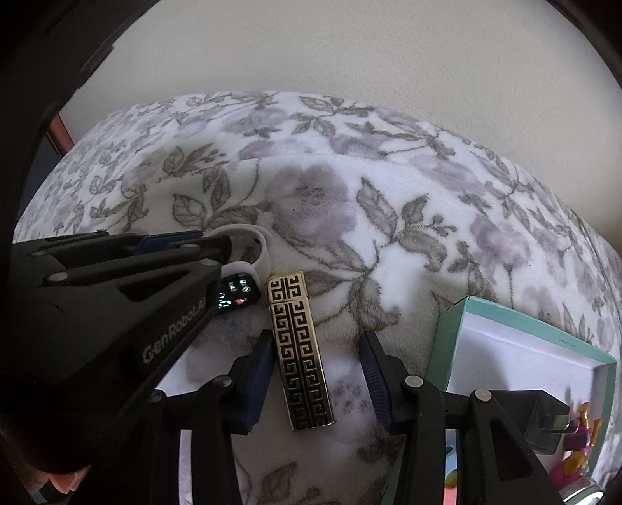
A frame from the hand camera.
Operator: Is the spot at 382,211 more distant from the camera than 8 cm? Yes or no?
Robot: Yes
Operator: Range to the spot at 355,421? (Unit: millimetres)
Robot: 105 mm
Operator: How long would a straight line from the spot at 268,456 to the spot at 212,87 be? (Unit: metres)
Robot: 0.471 m
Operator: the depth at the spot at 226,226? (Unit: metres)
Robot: 0.143 m
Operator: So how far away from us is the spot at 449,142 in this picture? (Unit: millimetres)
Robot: 205 mm
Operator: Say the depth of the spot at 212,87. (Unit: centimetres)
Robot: 28.3 cm
